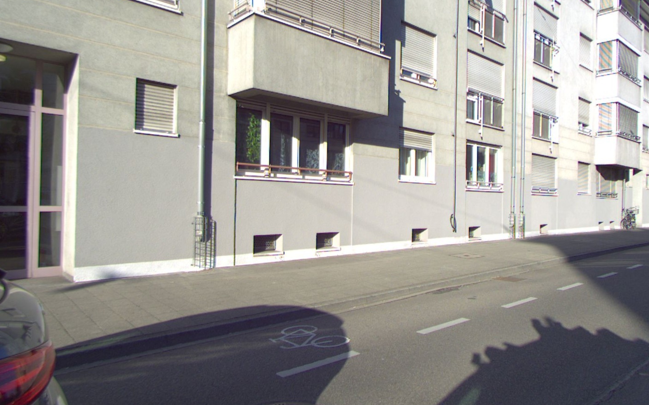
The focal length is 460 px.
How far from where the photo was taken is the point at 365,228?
36.1ft

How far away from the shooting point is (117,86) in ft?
23.7

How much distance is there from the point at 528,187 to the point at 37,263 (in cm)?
1509

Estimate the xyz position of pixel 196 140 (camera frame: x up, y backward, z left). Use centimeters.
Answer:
(105, -811, 226)

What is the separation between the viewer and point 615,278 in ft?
28.6

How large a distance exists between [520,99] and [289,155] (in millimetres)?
9982

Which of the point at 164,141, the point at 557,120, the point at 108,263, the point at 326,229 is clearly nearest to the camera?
the point at 108,263

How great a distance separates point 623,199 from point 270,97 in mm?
21708

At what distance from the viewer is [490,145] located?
15.0m

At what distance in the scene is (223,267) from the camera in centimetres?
831

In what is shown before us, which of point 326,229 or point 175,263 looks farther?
point 326,229

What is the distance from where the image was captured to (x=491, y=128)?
14.7 metres

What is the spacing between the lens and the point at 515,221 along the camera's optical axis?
15780 millimetres

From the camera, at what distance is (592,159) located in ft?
67.2

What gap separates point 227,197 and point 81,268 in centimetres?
268

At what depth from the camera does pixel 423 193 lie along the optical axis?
12471 mm

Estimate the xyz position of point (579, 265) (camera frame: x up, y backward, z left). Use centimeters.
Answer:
(-137, -1034, -576)

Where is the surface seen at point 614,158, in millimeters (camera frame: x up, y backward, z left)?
(1883, -20384, -12942)

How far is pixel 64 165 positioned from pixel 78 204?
974 millimetres

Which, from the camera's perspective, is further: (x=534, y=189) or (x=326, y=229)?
(x=534, y=189)

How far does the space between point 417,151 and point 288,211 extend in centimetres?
505

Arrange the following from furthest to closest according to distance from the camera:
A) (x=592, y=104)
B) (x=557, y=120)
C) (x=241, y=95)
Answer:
(x=592, y=104) → (x=557, y=120) → (x=241, y=95)

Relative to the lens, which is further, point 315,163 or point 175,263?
point 315,163
